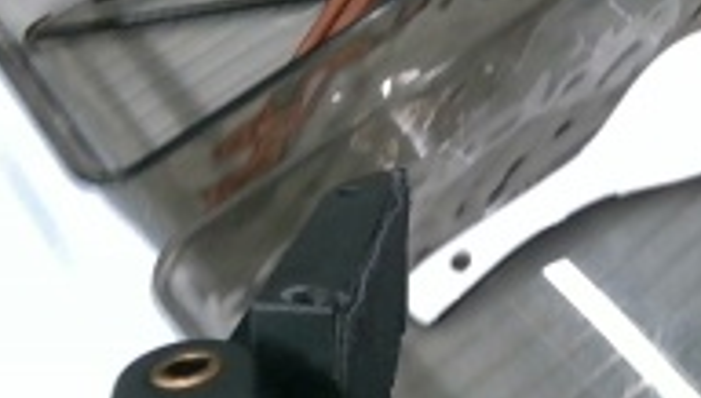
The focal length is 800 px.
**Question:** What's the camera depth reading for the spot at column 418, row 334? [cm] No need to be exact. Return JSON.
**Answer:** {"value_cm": 23}

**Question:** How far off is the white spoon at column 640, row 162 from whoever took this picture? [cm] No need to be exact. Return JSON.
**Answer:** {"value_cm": 22}

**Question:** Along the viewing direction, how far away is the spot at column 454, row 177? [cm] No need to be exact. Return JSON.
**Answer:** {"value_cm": 22}

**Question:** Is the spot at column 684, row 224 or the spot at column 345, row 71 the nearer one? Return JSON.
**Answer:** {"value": "spot at column 345, row 71"}

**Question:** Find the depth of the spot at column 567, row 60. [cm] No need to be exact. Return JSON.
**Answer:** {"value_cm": 22}

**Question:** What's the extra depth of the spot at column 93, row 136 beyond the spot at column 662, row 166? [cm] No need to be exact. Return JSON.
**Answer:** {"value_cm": 7}

